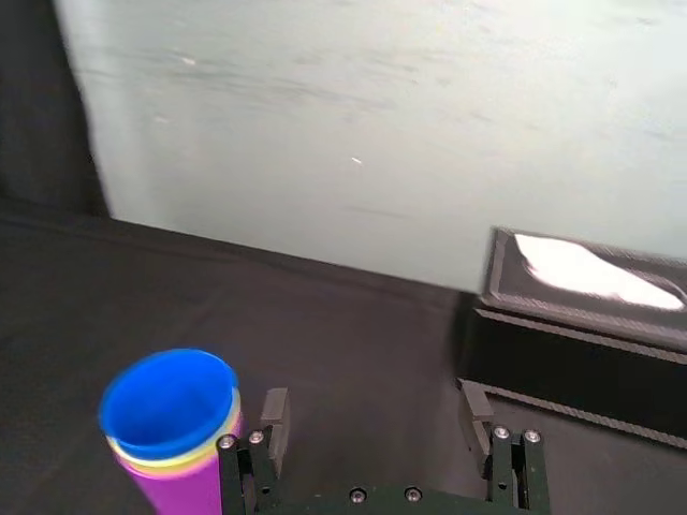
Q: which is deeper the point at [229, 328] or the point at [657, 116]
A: the point at [657, 116]
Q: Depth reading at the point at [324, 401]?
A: 34.3cm
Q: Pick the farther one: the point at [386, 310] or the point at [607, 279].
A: the point at [386, 310]
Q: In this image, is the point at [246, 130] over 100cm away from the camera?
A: no
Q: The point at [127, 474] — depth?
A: 28.5cm
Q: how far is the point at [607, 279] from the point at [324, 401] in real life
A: 23.8cm
